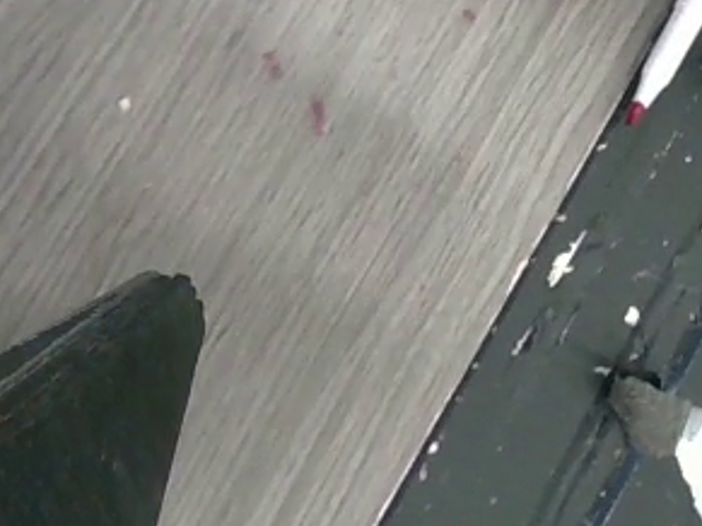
The depth of point (179, 49) is 0.215 m.
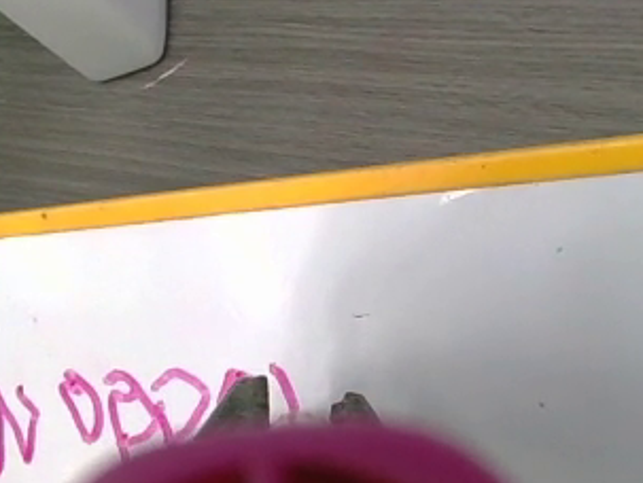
The depth of point (130, 145) is 0.393 m.
